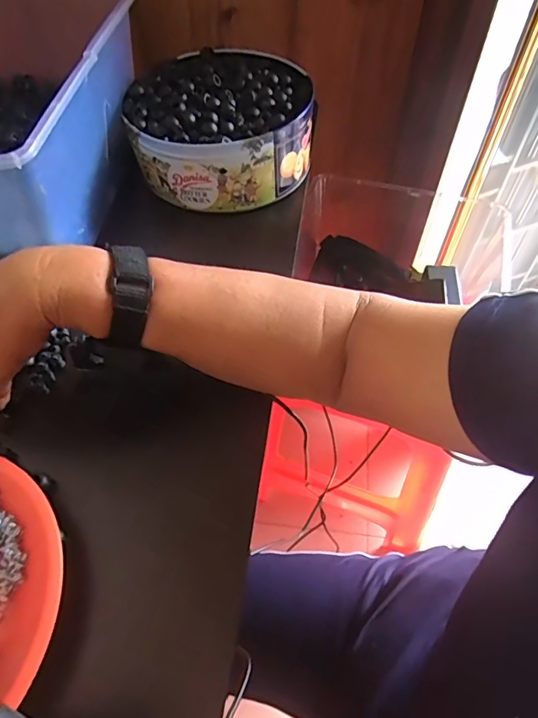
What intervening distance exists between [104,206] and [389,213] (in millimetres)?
495

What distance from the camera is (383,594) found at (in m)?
0.435

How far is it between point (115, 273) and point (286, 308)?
111 mm

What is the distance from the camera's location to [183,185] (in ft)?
1.555

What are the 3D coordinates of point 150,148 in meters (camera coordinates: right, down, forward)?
(-0.112, -0.198, 0.457)

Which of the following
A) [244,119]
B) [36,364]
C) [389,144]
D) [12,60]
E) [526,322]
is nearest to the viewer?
[526,322]

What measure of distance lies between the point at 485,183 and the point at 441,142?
10.3 centimetres

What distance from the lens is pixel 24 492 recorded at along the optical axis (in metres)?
0.308

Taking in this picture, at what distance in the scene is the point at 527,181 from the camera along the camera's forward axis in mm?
838

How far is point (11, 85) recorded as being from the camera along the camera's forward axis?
52.7 centimetres

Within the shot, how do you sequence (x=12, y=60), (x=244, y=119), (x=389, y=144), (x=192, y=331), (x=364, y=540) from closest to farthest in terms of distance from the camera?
(x=192, y=331)
(x=244, y=119)
(x=12, y=60)
(x=389, y=144)
(x=364, y=540)

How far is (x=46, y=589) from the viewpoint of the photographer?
0.274 meters

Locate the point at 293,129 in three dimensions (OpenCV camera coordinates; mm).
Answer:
(26, -240, 505)

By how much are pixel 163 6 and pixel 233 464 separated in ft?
1.831

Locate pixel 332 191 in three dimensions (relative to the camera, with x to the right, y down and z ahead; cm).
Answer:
(10.5, -27.6, 79.8)

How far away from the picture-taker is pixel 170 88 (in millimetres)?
485

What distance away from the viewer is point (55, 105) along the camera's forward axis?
33.9 cm

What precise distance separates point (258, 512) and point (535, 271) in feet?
2.690

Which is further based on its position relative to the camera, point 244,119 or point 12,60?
point 12,60

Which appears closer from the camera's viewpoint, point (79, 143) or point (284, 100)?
point (79, 143)

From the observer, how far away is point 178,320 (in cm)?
31.5

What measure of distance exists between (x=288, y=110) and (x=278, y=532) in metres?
0.838
